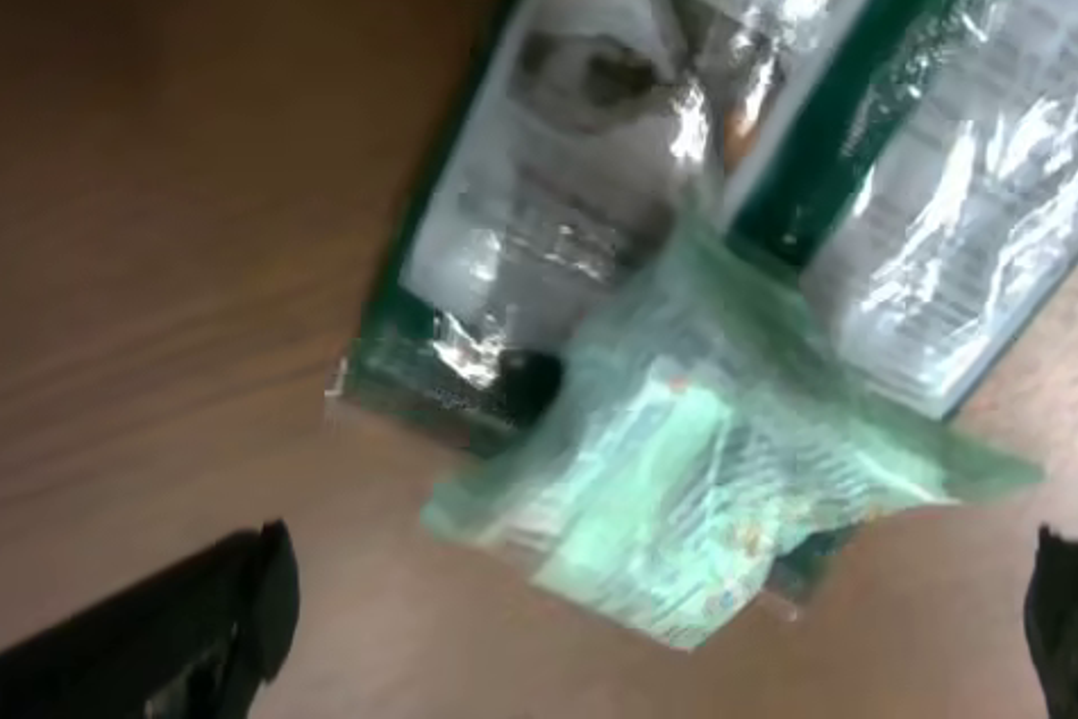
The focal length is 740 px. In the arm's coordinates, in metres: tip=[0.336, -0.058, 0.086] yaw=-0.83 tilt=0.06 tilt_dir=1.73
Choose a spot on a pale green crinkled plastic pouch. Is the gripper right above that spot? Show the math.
Pale green crinkled plastic pouch: at (697, 468)
Spot straight below the gripper: (664, 302)
Offset right in the picture ≈ 0.008 m
Offset up in the picture ≈ -0.016 m
Picture right, in the arm's axes = (cos(yaw), sin(yaw)) = (cos(-0.83), sin(-0.83)) = (0.675, -0.738)
Picture up, in the arm's axes = (-sin(yaw), cos(yaw)) = (0.738, 0.675)
Move = offset right · picture right + offset up · picture up = 0.008 · (0.675, -0.738) + (-0.016) · (0.738, 0.675) = (-0.006, -0.017) m
Goal = tip + move = (0.336, -0.058) + (-0.006, -0.017) = (0.330, -0.075) m
Length of the move = √((-0.006)² + (-0.017)²) = 0.018 m
Lined up (within 0.02 m)? 0.018 < 0.02, so yes
